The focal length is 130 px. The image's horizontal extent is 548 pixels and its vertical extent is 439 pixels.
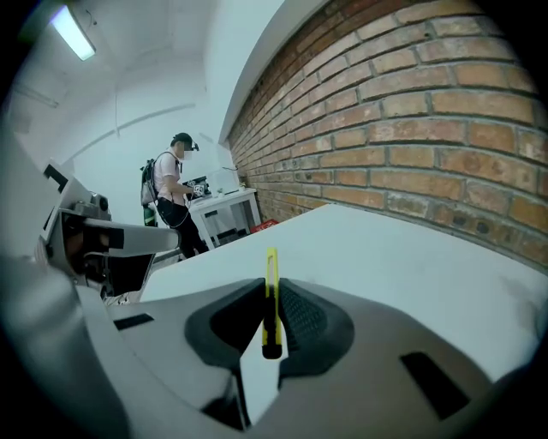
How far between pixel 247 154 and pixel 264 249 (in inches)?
41.55

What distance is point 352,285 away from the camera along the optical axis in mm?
155

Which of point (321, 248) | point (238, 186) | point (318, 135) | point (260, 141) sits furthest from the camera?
point (238, 186)

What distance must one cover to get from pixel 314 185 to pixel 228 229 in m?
1.790

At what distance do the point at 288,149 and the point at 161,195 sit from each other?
1.102 m

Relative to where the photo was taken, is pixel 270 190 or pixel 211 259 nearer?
pixel 211 259

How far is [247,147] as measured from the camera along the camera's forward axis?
1040 millimetres

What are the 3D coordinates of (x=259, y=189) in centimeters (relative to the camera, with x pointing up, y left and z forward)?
(23.4, 13.6, 107.0)

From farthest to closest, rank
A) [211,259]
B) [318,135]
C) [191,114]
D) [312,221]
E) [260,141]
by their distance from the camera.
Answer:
[191,114] → [260,141] → [318,135] → [312,221] → [211,259]

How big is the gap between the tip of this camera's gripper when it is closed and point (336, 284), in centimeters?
12.0

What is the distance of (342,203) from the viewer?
413 mm

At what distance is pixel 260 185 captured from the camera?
40.51 inches

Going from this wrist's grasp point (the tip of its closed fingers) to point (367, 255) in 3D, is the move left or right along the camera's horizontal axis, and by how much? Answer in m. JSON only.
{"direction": "right", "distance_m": 0.171}

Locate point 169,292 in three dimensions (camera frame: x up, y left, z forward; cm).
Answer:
(-14.8, 20.9, 18.9)

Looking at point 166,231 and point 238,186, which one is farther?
point 238,186

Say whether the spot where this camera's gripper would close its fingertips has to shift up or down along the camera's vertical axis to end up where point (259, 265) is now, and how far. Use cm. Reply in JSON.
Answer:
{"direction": "down", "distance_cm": 3.9}

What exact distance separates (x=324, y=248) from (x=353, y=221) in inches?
5.27

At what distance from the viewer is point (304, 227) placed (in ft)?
1.108

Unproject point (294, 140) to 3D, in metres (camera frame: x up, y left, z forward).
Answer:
(0.342, -0.080, 0.517)

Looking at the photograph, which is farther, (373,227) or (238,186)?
(238,186)

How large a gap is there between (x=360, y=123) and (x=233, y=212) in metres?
1.843

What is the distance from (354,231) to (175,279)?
0.417 m

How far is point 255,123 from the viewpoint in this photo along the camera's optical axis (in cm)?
76.2

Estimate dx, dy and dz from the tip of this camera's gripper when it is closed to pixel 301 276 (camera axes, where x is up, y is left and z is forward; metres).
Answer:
(-0.042, -0.048, 0.087)

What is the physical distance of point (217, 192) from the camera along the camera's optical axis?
107.5 cm

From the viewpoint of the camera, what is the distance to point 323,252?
235 millimetres

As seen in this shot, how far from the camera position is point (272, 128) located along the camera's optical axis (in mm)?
619
